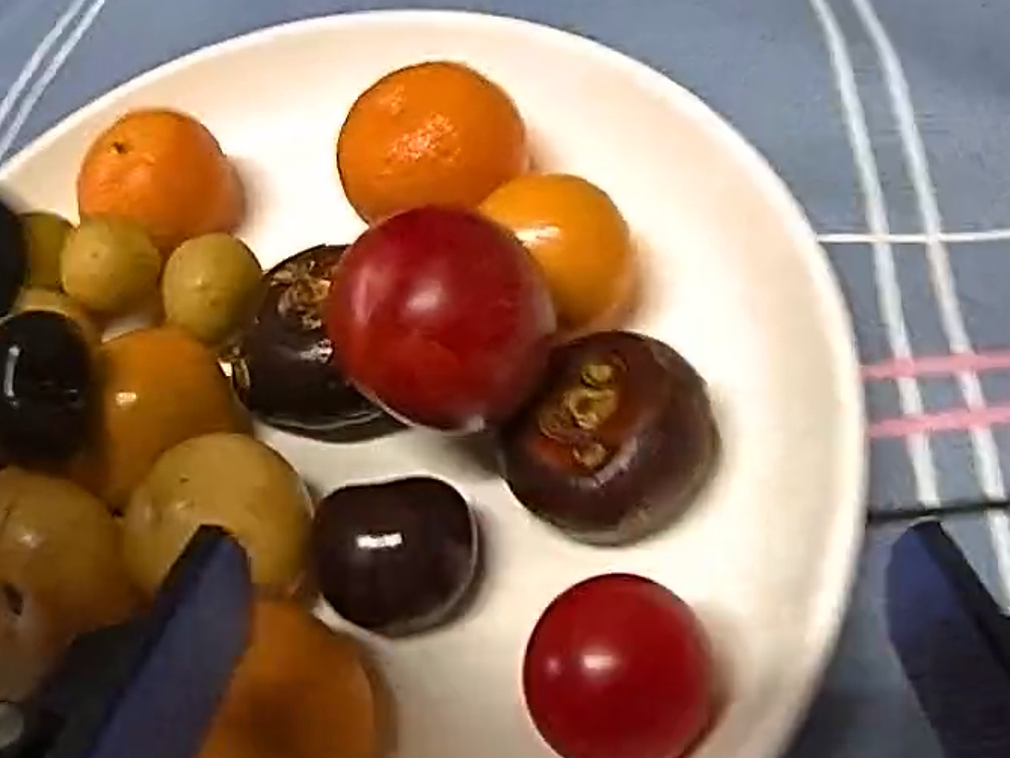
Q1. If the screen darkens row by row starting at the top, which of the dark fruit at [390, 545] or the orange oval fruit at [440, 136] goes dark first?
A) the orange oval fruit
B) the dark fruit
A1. A

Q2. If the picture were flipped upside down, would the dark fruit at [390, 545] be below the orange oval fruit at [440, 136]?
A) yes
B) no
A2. B

